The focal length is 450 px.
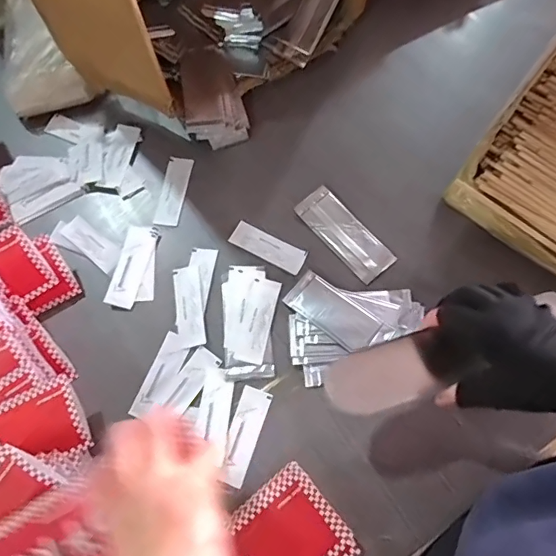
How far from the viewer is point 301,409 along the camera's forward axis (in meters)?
0.453

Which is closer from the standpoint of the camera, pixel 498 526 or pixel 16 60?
pixel 498 526

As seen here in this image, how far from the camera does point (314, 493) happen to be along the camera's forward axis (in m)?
0.405

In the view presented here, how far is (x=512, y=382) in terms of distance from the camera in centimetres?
35.5

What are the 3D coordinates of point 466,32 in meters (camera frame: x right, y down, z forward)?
(0.261, -0.341, 0.624)

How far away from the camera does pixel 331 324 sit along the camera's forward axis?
0.472 metres

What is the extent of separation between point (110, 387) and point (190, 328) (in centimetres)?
10.1

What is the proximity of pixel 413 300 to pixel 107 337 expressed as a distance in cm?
33.3

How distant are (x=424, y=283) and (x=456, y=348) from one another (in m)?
0.124

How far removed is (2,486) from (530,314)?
0.459 metres

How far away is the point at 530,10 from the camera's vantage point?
0.602 meters

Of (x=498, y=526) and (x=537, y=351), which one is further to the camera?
(x=537, y=351)

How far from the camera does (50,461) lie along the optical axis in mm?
394

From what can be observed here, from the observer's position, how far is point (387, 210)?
1.729ft

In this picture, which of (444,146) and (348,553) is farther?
(444,146)

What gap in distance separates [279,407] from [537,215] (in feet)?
1.072

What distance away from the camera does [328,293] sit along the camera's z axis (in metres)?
0.487

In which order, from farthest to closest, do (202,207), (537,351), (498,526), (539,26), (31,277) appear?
1. (539,26)
2. (202,207)
3. (31,277)
4. (537,351)
5. (498,526)

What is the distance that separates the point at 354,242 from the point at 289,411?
0.659ft

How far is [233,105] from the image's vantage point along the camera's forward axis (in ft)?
1.862

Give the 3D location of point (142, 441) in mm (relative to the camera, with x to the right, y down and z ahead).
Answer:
(-96, 116, 319)

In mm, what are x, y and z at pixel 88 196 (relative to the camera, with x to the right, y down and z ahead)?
(-233, -100, 552)

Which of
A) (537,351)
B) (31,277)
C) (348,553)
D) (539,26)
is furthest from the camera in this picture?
(539,26)
